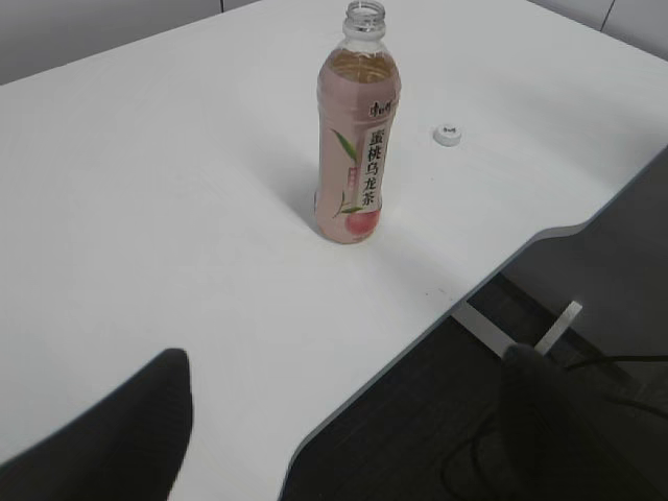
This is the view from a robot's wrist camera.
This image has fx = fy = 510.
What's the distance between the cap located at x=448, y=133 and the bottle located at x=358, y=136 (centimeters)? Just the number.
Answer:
22.2
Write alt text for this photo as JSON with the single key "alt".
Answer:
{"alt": "An open bottle of pink-labelled peach oolong tea stands on a white table, with a small white cap lying beside it."}
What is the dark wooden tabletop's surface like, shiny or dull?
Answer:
The tabletop isn't dark wood; it is white, with a fairly smooth and slightly glossy look.
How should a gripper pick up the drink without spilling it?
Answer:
Since the drink is open, grip it gently around the body, keep it upright and lift it slowly without squeezing hard.
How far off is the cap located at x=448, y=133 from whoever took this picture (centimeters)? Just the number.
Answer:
56.5
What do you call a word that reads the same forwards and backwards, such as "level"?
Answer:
It is called a palindrome.
